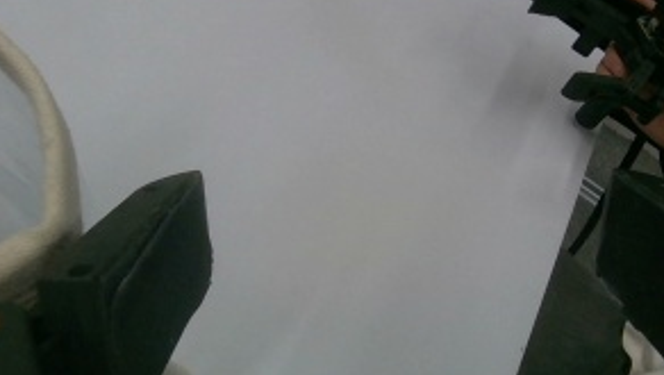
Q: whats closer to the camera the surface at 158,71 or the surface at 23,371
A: The surface at 23,371.
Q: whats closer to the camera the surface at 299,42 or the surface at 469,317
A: The surface at 469,317.
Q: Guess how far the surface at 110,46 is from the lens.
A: About 35.3 cm.
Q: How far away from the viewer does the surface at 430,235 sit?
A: About 36.5 cm.
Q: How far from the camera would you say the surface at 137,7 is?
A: About 37.7 cm.
